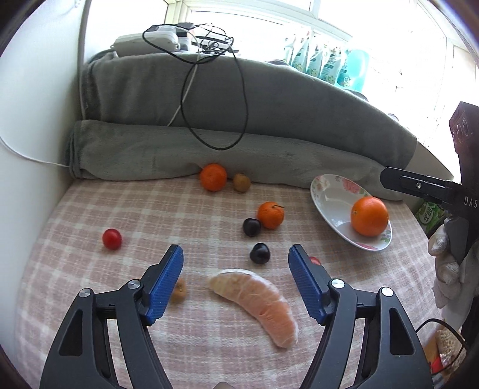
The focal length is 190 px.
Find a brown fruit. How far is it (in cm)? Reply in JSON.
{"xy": [242, 182], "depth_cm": 28.5}
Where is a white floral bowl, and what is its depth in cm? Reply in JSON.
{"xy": [335, 195], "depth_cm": 31.5}
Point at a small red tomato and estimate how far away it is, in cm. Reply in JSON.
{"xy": [112, 237], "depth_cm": 17.6}
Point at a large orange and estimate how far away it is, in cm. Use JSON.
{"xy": [370, 215], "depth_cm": 21.9}
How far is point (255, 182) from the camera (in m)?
0.322
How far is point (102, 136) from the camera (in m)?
0.243
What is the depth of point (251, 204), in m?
0.280
